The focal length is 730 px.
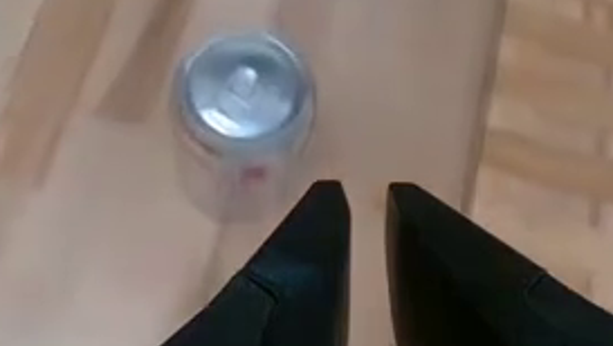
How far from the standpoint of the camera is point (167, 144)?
0.419 meters

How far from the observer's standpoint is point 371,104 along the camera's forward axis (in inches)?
17.28

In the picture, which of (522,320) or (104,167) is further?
(104,167)

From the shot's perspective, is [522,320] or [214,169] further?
[214,169]

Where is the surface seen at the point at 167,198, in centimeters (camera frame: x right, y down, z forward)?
(-7.7, 1.4, 41.2)

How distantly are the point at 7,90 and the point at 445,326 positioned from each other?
392 mm

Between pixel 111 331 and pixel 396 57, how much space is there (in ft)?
0.745

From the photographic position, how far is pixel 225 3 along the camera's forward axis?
0.446m

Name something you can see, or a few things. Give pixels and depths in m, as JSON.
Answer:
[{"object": "silver can", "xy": [243, 102], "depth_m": 0.304}]

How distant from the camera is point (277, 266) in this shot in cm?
7.9

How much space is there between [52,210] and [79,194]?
0.016 m

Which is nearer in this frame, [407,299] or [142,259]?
[407,299]

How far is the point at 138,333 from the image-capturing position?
15.41 inches

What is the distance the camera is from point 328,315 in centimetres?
6.9

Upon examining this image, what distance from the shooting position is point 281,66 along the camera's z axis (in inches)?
12.18

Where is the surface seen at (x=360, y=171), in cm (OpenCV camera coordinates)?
(3.1, -0.1, 42.7)

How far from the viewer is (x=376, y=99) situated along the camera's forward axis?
43.9 cm

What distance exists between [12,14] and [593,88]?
1.086 ft
